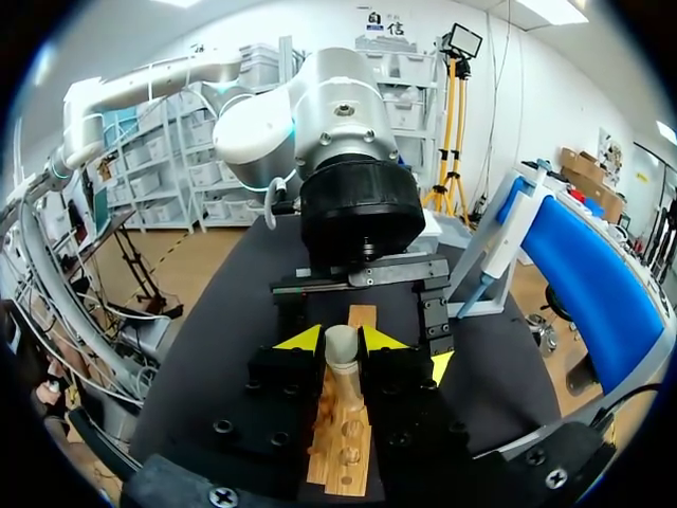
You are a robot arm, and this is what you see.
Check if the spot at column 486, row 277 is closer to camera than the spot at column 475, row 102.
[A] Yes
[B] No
[A]
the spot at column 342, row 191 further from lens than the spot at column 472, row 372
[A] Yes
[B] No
[B]
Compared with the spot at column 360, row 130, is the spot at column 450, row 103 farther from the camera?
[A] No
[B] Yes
[B]
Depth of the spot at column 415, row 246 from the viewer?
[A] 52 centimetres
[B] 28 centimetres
[A]
